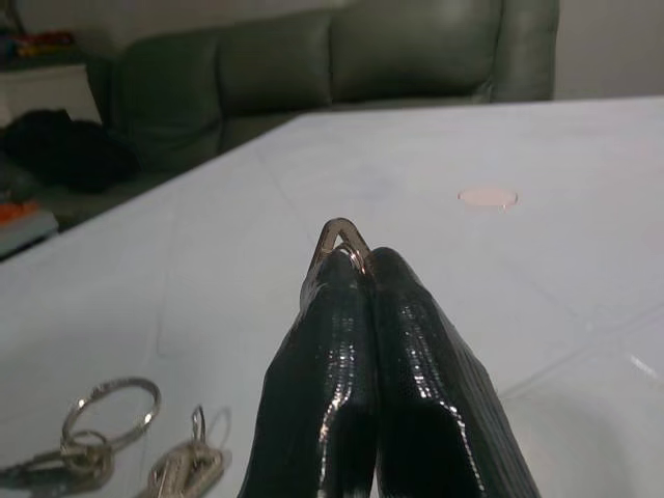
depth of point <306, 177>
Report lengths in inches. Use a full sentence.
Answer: The distance from the camera to point <306, 177> is 18.5 inches.
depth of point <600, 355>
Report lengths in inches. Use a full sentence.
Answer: The distance from the camera to point <600, 355> is 7.3 inches.
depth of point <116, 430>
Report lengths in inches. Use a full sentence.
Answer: The distance from the camera to point <116, 430> is 7.3 inches.
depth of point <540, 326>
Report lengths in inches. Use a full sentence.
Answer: The distance from the camera to point <540, 326> is 8.2 inches.
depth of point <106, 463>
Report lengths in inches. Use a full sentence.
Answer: The distance from the camera to point <106, 463> is 6.8 inches.
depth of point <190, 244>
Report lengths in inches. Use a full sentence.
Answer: The distance from the camera to point <190, 244> is 13.9 inches.
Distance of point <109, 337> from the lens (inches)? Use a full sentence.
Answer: Looking through the camera, point <109, 337> is about 9.9 inches away.
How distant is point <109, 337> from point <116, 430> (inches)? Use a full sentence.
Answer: The distance separating point <116, 430> and point <109, 337> is roughly 3.1 inches.
